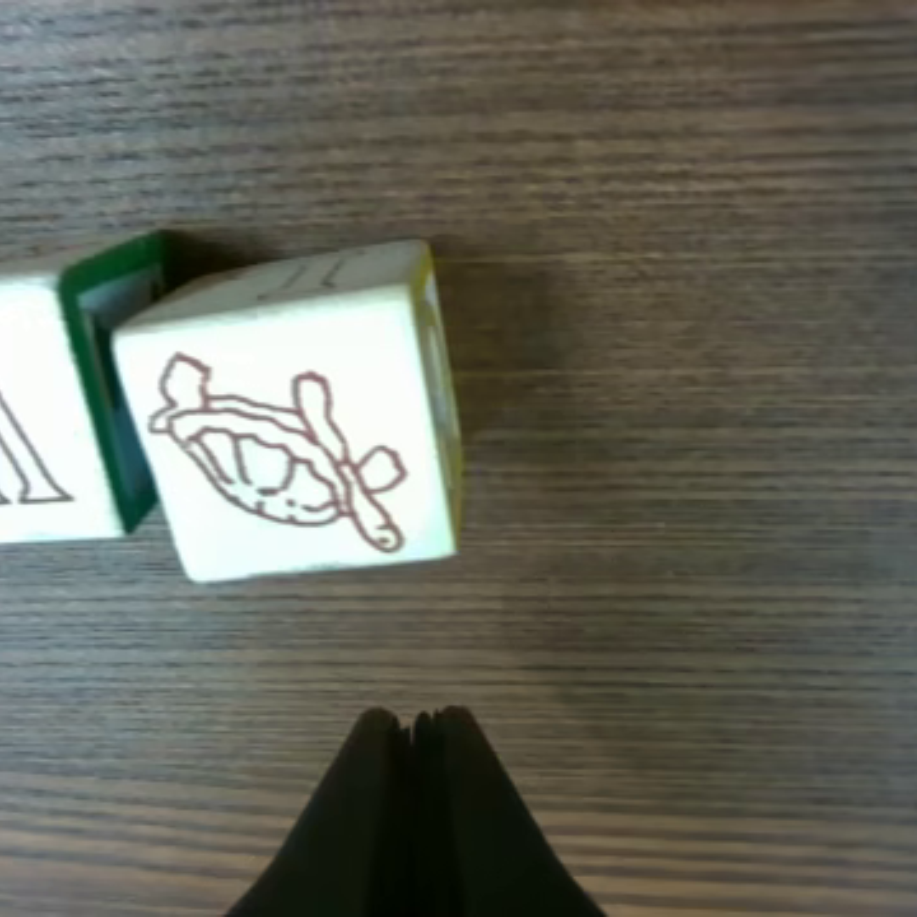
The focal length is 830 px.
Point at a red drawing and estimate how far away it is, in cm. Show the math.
Location: (271, 454)
Edge pixels: (158, 410), (403, 477)
Span in pixels = √((403 - 158)² + (477 - 410)²) = 254 px
Physical span ≈ 2.5 cm
Distance from the camera = focal length · physical span / span in pixels = 830 · 2.5 / 254 = 8.2 cm
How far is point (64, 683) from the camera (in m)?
0.138
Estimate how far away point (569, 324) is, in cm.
10.6
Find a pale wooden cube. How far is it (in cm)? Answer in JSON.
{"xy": [281, 365], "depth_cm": 8.0}
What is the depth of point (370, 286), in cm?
7.9
